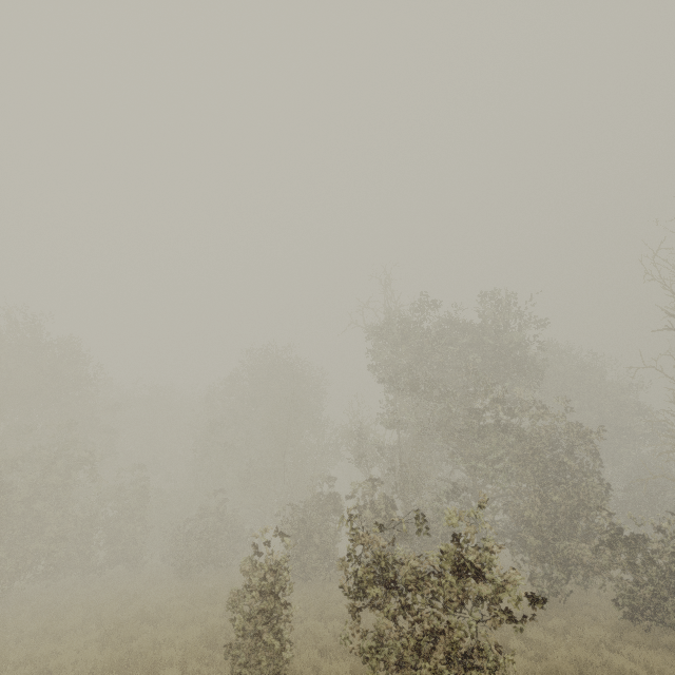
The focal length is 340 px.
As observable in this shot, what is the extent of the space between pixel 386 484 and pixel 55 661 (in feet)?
46.5

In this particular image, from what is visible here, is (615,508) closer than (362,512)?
No

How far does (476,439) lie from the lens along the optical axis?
1513cm

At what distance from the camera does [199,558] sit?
1878cm

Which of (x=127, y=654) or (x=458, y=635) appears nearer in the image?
(x=458, y=635)

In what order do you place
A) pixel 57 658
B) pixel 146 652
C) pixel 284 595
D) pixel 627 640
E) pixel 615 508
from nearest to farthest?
pixel 284 595, pixel 57 658, pixel 146 652, pixel 627 640, pixel 615 508

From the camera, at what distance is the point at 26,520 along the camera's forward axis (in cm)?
1514

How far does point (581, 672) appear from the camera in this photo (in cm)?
817

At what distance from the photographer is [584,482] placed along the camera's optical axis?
13.1 metres

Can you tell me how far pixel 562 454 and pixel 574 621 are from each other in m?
6.25

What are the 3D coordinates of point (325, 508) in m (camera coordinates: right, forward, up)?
(-0.63, 17.55, -8.91)

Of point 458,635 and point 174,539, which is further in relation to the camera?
point 174,539

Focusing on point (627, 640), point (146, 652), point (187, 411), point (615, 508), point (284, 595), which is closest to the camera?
point (284, 595)

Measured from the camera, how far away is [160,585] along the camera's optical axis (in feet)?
55.0

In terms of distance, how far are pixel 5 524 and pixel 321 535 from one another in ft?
44.4

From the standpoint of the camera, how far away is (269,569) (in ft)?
26.0

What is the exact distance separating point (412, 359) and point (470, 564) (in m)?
12.7

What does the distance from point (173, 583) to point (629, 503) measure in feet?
91.3

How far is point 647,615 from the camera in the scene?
9.66 m

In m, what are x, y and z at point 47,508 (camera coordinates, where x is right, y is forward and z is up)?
(-14.10, 16.44, -8.35)

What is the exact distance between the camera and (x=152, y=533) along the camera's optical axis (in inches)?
1040

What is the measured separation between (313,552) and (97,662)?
10.1m

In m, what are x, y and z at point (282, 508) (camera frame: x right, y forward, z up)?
(-2.79, 17.03, -8.65)
